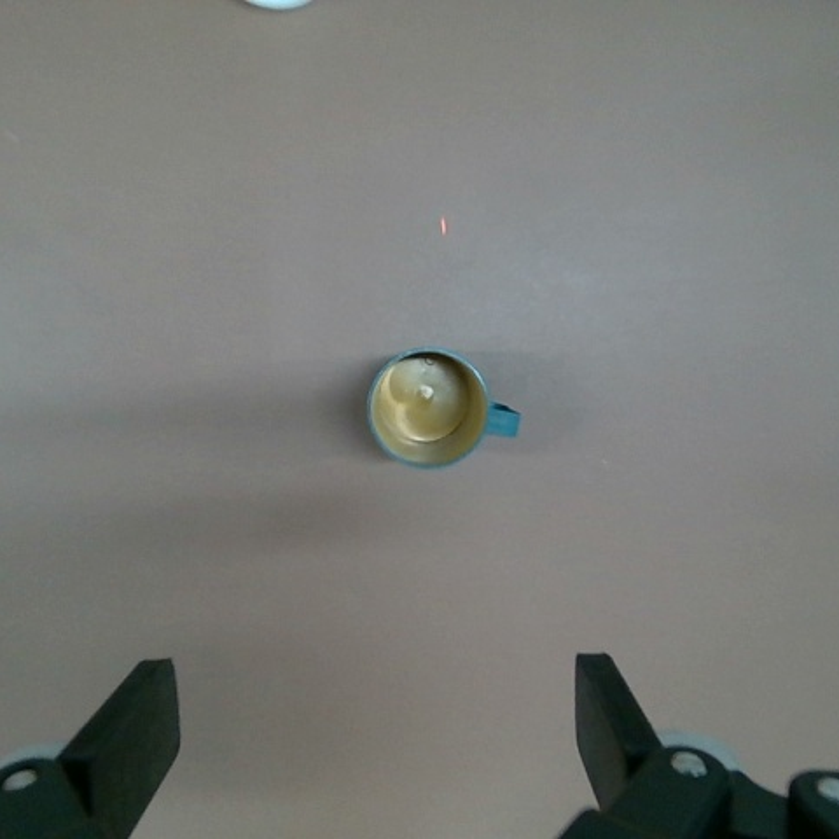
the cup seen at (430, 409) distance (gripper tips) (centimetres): 38.5
